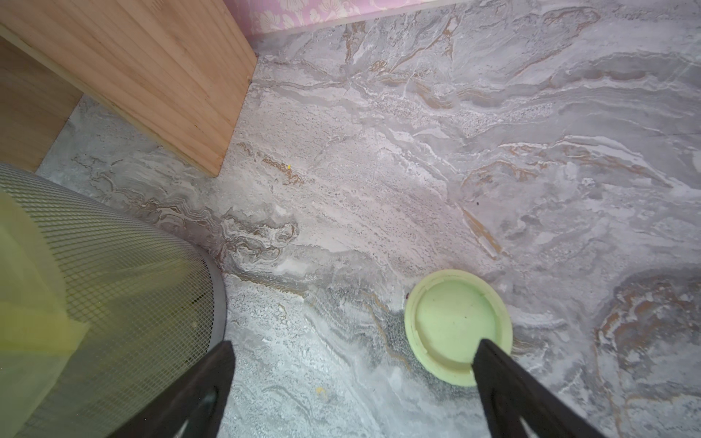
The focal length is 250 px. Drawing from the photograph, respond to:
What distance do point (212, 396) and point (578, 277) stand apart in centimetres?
25.7

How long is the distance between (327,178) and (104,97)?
0.203 meters

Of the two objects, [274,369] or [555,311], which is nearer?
[555,311]

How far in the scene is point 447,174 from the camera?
25.3 cm

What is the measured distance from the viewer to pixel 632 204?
206 mm

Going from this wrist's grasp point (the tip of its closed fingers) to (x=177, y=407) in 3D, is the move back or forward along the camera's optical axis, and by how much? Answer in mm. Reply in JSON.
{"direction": "back", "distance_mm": 26}

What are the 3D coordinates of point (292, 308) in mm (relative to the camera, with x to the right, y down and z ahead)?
(-57, 86, 242)

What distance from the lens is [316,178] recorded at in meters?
0.288

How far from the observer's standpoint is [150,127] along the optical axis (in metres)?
0.240

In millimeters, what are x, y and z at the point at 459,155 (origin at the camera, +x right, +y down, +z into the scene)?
(113, -58, 257)

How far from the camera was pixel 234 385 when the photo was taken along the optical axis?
0.754 feet

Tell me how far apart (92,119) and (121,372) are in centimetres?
49.3

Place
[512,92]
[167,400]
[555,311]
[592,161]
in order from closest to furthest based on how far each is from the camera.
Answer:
[167,400] < [555,311] < [592,161] < [512,92]

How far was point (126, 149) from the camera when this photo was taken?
0.390 meters

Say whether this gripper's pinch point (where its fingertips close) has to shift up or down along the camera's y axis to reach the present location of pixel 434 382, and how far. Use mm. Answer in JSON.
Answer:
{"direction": "down", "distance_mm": 74}

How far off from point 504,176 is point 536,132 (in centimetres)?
5.7

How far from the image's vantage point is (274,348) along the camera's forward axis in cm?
23.3

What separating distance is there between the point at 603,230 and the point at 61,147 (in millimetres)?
770

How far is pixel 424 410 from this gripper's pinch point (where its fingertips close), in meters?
0.144

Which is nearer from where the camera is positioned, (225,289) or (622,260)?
(622,260)

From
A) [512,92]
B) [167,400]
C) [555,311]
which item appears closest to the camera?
[167,400]

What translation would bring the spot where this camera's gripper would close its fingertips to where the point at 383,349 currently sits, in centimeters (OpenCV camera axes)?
(2.7, 5.8, 11.7)

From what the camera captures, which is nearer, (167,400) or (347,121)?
(167,400)

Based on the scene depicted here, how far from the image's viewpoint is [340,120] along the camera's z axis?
0.309m

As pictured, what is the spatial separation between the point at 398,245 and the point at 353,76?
8.85 inches

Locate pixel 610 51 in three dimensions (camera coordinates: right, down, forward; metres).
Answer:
(0.274, -0.161, 0.258)

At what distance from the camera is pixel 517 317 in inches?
7.81
